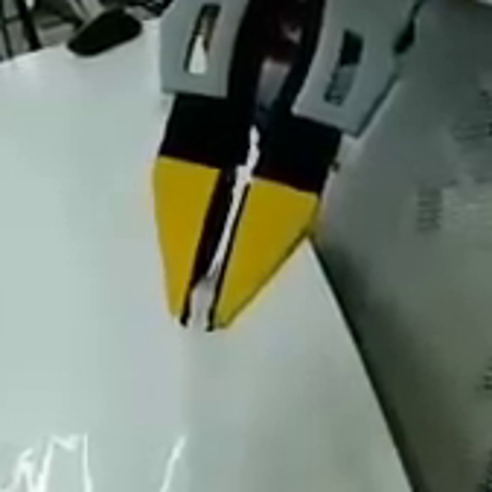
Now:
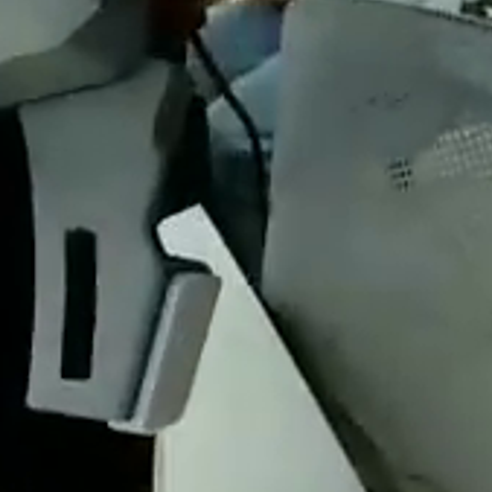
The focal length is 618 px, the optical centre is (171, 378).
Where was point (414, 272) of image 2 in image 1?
[467, 233]
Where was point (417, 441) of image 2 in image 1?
[435, 387]
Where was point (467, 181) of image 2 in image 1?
out of view
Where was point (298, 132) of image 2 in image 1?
[389, 103]
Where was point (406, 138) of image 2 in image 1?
[487, 121]
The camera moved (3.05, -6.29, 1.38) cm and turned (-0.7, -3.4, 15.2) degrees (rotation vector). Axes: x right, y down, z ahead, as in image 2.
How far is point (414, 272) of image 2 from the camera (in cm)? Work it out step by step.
Same point in image 1: (467, 233)
Lens distortion: too large to triangulate
Depth ~ 23.5 cm
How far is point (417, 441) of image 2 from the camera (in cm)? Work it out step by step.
Same point in image 1: (435, 387)
Lens distortion: too large to triangulate
Depth ~ 25.8 cm
